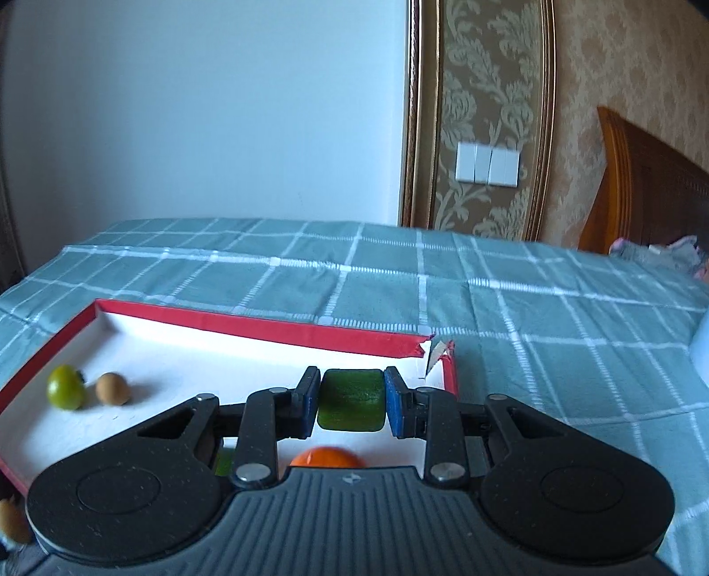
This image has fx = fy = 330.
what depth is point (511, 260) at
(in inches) ~17 in
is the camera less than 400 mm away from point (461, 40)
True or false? False
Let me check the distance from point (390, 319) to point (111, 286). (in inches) ~14 in
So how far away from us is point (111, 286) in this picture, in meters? ~0.35 m
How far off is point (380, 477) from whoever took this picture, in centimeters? ~5 cm
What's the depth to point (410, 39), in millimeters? ~527 mm
